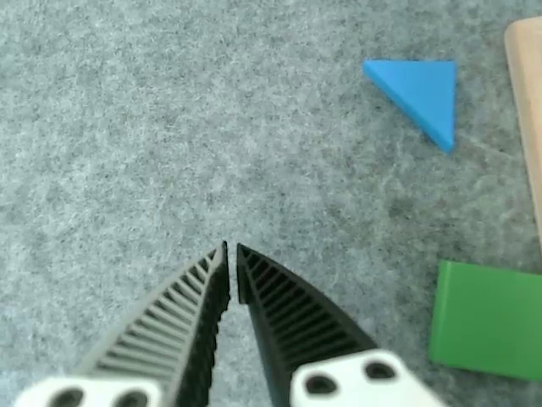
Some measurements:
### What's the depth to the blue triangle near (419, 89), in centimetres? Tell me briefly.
Measured from the camera, the blue triangle near (419, 89) is 14.6 centimeters away.

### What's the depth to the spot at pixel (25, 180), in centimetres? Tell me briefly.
Measured from the camera, the spot at pixel (25, 180) is 17.9 centimeters away.

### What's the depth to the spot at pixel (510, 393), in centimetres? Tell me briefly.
Measured from the camera, the spot at pixel (510, 393) is 13.3 centimeters away.

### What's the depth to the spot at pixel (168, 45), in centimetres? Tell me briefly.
Measured from the camera, the spot at pixel (168, 45) is 17.9 centimeters away.

